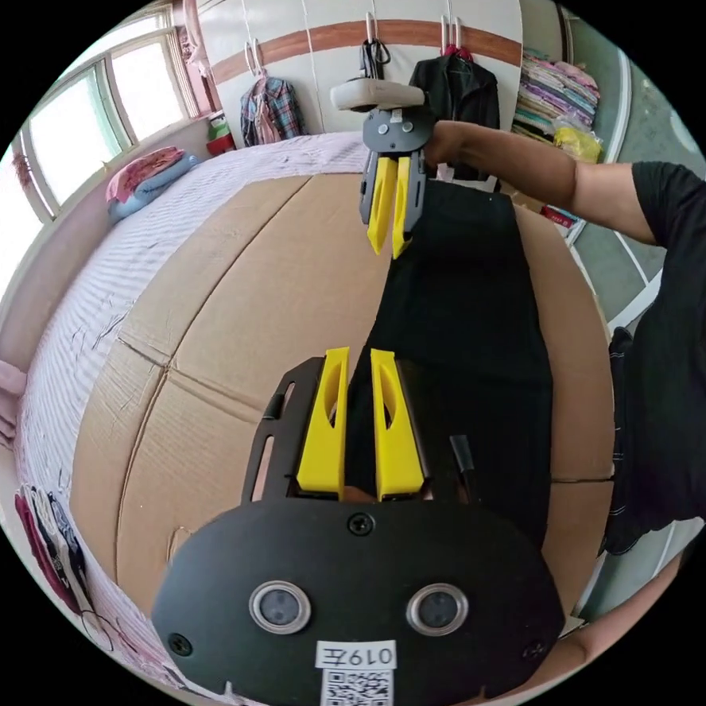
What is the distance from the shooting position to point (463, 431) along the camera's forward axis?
0.958 ft

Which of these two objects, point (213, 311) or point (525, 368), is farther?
point (213, 311)

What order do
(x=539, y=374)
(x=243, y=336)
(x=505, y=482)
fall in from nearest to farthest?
(x=505, y=482), (x=539, y=374), (x=243, y=336)

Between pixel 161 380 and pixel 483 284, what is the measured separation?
716 millimetres

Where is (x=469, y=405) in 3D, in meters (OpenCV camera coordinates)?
(0.177, 0.079, 0.309)

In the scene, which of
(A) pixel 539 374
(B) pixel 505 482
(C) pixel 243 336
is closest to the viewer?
(B) pixel 505 482

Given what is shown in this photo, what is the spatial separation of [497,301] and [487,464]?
0.301m

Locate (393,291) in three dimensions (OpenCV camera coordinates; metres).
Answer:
(0.077, -0.116, 0.407)

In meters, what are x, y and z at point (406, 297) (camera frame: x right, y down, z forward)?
(0.099, -0.102, 0.397)

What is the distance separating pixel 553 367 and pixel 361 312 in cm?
39.8

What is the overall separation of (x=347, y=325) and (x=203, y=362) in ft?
0.971

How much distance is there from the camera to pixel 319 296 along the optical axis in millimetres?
434

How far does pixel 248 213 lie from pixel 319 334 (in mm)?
610

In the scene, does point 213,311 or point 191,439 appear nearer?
point 191,439

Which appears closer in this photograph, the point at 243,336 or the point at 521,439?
the point at 521,439

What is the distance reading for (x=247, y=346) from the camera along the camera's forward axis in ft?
1.302

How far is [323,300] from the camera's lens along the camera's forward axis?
0.428 m

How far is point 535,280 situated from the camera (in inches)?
16.95

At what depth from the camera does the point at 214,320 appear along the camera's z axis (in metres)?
0.435

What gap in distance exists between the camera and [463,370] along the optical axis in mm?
333

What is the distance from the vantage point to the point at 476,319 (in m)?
0.369

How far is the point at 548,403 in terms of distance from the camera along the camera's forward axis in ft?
0.927

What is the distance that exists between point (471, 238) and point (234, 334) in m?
0.590
